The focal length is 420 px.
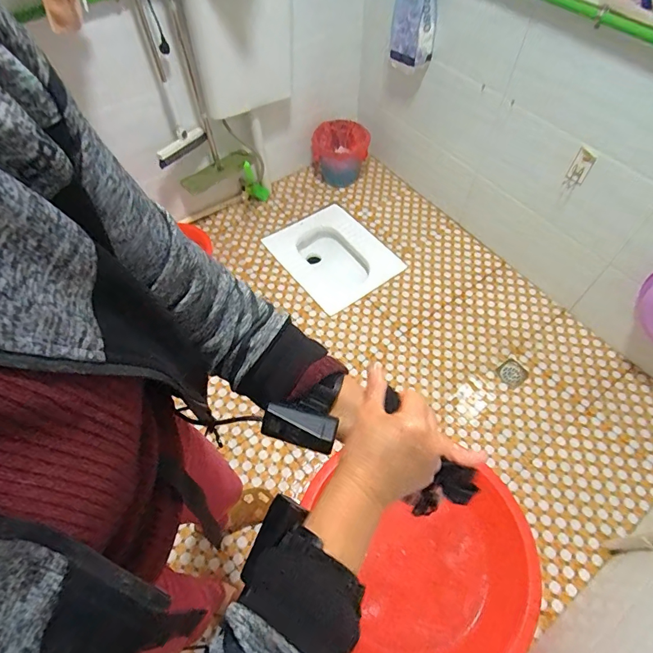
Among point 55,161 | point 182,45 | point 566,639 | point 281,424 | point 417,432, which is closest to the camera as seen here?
point 55,161

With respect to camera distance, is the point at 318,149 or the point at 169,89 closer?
the point at 169,89

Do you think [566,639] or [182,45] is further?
[182,45]

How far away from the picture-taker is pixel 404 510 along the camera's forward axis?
1.286 metres

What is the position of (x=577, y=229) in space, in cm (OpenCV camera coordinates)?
(88.7, -34.3, 146.7)

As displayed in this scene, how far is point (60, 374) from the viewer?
20.5cm

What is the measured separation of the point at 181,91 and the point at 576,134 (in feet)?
4.244

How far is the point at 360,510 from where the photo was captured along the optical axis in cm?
32.5

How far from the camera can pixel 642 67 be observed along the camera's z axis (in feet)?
3.386

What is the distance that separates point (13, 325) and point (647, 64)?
55.30 inches

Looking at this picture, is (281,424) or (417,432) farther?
(281,424)

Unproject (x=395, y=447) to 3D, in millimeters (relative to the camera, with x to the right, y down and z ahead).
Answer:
(56, 99, 341)

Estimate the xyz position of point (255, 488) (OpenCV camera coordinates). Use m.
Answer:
(-0.213, 0.486, 1.245)

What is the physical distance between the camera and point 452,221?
186.7 cm

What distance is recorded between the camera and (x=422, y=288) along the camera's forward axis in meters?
1.682

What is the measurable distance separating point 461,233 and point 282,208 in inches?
32.67

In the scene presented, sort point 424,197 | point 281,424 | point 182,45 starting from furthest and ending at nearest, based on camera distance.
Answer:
point 424,197
point 182,45
point 281,424

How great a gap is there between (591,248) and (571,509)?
2.872ft

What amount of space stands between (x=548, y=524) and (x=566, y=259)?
931mm

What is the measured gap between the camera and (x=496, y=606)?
1.049 m

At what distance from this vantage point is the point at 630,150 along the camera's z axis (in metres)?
1.166

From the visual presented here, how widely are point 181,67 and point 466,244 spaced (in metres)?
1.280

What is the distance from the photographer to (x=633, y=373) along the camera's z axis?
1.468 meters
